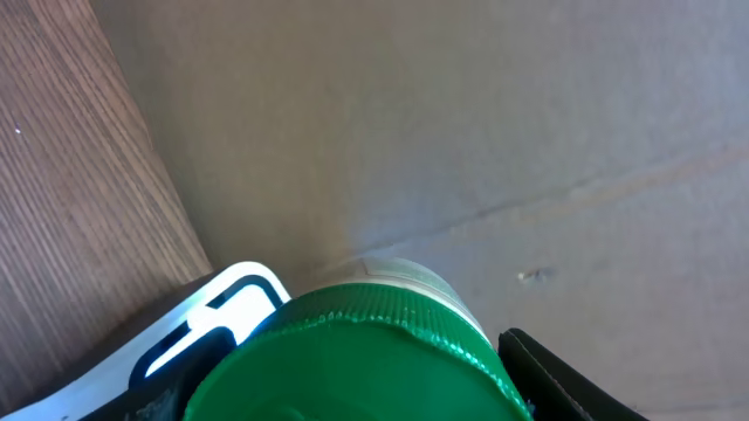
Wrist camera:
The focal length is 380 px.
Of the bottle seen at [352, 352] and the cardboard seen at [468, 117], the fingers are closer to the bottle.
